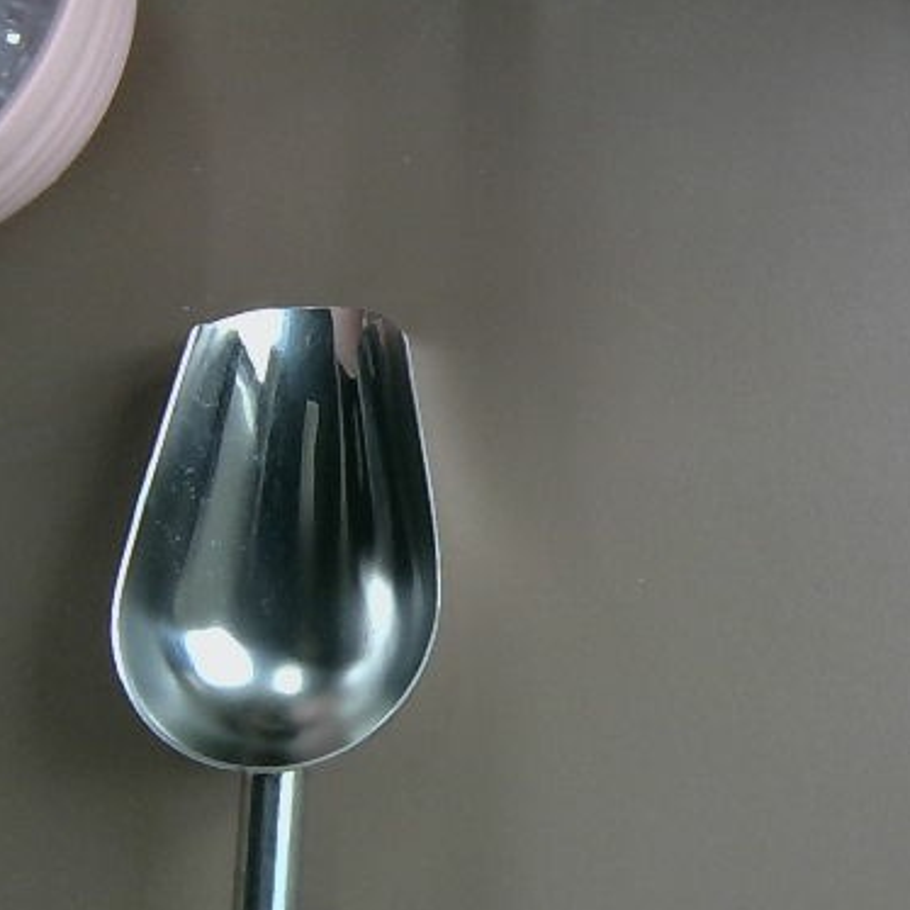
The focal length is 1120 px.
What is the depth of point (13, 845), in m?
0.370
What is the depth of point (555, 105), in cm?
37.7
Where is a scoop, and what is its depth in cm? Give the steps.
Pixel: (278, 573)
Endpoints: (114, 629), (401, 704)
Span in the image = √((401 − 114)² + (704 − 629)²) = 297 px
Actual span ≈ 8.8 cm
Distance from the camera = focal length × actual span / span in the image = 1120 × 8.8 / 297 = 33.2 cm
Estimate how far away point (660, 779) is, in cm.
36.5
